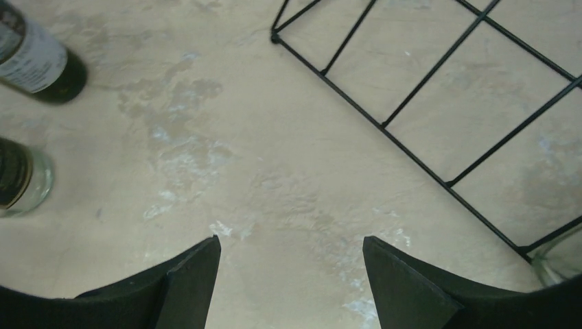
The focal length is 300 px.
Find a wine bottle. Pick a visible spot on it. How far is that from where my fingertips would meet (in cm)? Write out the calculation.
Where the fingertips would meet: pixel (291, 241), depth ≈ 14.6 cm
Wine bottle: pixel (25, 164), depth ≈ 29.8 cm
Ahead = object depth − fingertip depth = 29.8 − 14.6 = 15.2 cm
Right of the fingertips ≈ -27.3 cm
Down from the fingertips ≈ -4.0 cm
Distance = √(ahead² + right² + down²) = √(15.2² + (-27.3)² + (-4.0)²) = 31.5 cm
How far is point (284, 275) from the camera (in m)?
0.295
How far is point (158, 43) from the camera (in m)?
0.367
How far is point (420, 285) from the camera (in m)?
0.082
